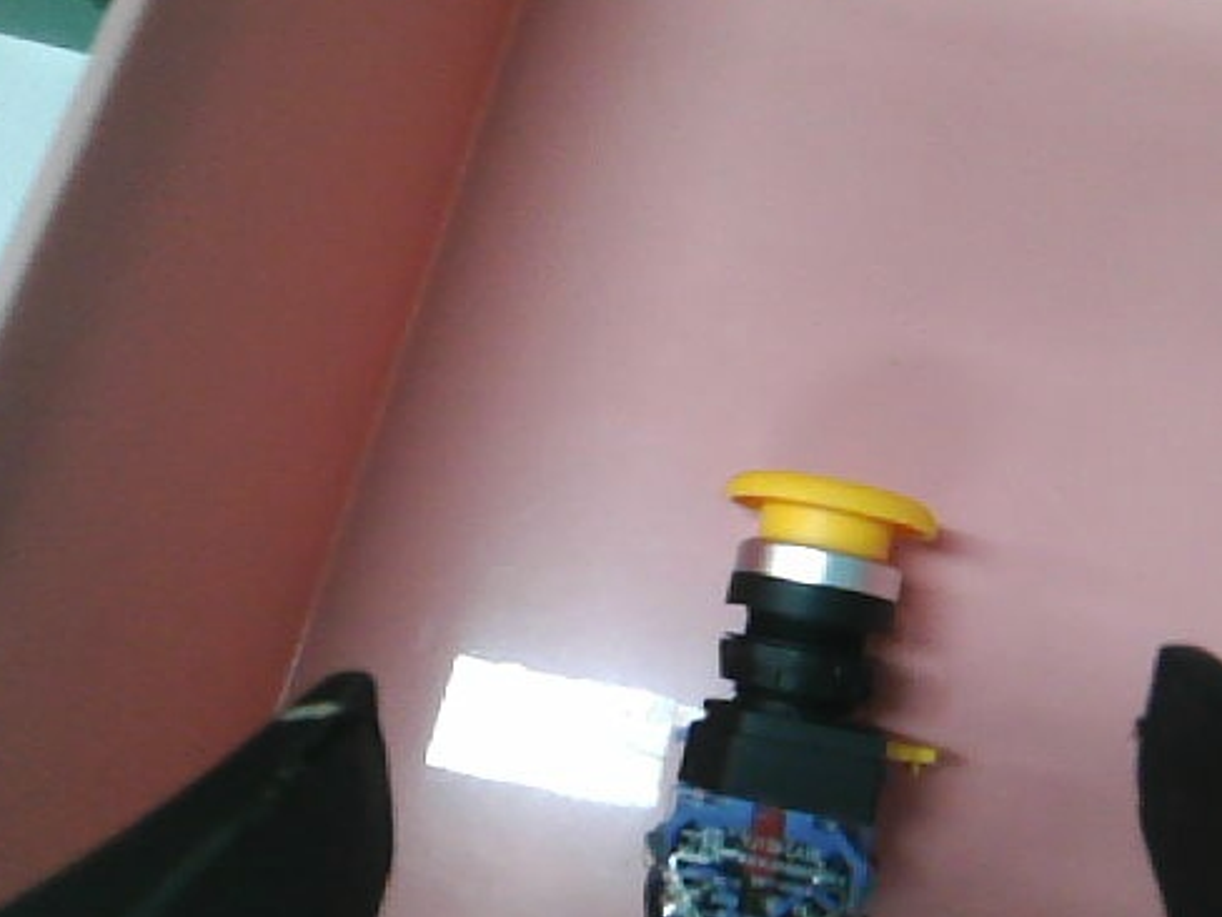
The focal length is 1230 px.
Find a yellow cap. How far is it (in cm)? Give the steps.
Position in the image: (807, 509)
Opposite edges: (730, 495), (934, 534)
Size in the image = √((934 - 730)² + (534 - 495)²) = 208 px
Physical size ≈ 3.7 cm
Depth = focal length × physical size / size in the image = 1230 × 3.7 / 208 = 21.9 cm
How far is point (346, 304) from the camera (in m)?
0.222
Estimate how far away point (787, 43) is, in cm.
27.1
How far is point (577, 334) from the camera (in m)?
0.253
